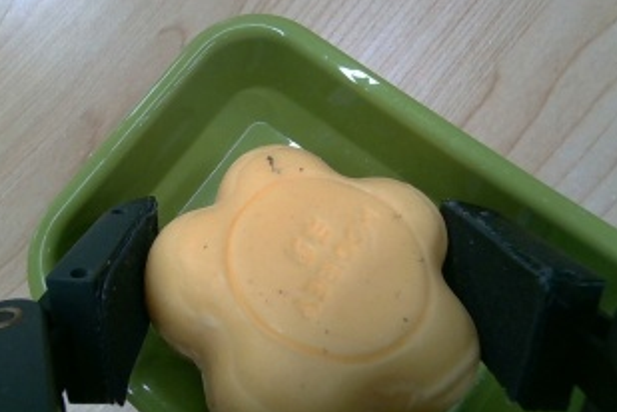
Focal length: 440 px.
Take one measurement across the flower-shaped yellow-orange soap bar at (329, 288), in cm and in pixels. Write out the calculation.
Real size ≈ 5.0 cm
Edge pixels: (172, 345), (444, 247)
Size in the image = √((444 - 172)² + (345 - 247)²) = 289 px
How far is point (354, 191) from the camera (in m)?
0.075
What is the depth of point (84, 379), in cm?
6.8
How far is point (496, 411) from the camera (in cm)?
10.3
